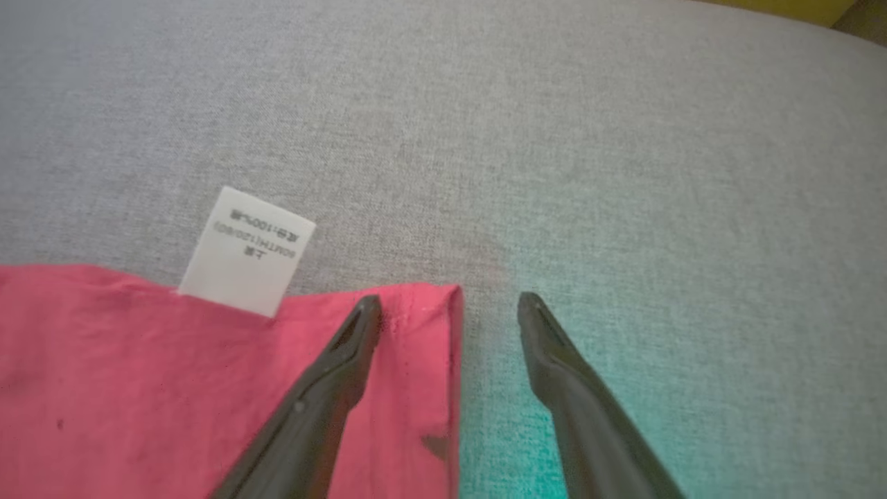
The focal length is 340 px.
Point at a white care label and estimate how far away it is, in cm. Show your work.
Pixel: (253, 238)
Edges: (226, 304), (270, 204)
Size in the image = √((270 − 226)² + (304 − 204)²) = 109 px
Physical size ≈ 3.1 cm
Depth = focal length × physical size ÷ size in the image = 340 × 3.1 ÷ 109 = 9.7 cm
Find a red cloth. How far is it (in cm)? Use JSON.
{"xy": [195, 354], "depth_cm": 9.3}
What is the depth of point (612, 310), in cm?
11.4
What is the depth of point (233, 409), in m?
0.090
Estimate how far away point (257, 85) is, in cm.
14.9
